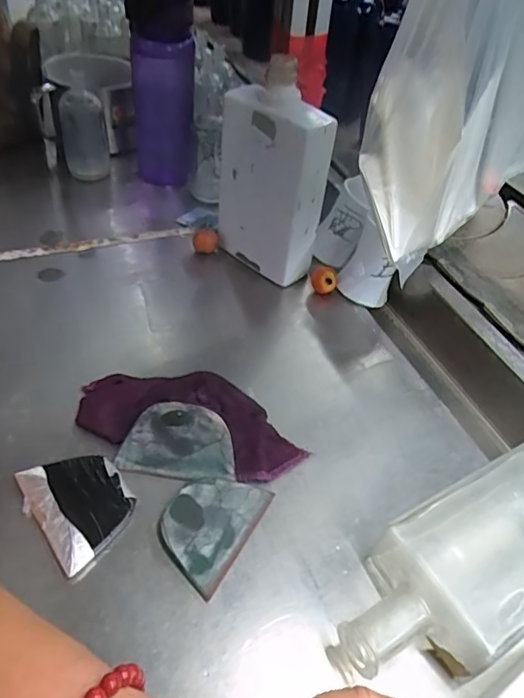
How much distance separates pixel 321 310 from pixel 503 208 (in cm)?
30.6

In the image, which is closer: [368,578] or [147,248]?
[368,578]

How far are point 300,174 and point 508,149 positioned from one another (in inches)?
6.72

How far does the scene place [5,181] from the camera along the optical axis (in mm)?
649

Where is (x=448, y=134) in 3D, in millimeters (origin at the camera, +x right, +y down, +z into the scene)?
(113, -130, 317)

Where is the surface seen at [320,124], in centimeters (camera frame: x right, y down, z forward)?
(5.1, -19.6, 45.8)

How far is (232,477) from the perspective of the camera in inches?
15.26

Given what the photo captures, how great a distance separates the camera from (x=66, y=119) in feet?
2.08

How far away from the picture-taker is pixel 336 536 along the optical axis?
37.4 centimetres

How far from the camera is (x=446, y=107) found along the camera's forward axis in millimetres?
315

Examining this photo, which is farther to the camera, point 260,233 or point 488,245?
point 488,245

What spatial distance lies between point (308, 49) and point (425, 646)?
0.51m

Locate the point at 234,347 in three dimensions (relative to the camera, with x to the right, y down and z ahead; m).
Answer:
(-0.026, -0.002, 0.501)

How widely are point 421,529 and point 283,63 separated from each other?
1.309 feet

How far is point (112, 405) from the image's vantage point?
0.42 m

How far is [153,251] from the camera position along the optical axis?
23.36 inches

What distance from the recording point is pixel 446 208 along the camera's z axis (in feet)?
1.21

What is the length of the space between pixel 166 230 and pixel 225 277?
101 millimetres

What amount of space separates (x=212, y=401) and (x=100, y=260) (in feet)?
0.79

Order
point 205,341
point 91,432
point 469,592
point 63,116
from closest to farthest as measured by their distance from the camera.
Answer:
point 469,592 → point 91,432 → point 205,341 → point 63,116

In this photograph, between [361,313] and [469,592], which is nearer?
[469,592]

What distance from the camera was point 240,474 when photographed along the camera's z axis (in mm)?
390

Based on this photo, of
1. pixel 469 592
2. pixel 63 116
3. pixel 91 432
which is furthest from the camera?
pixel 63 116
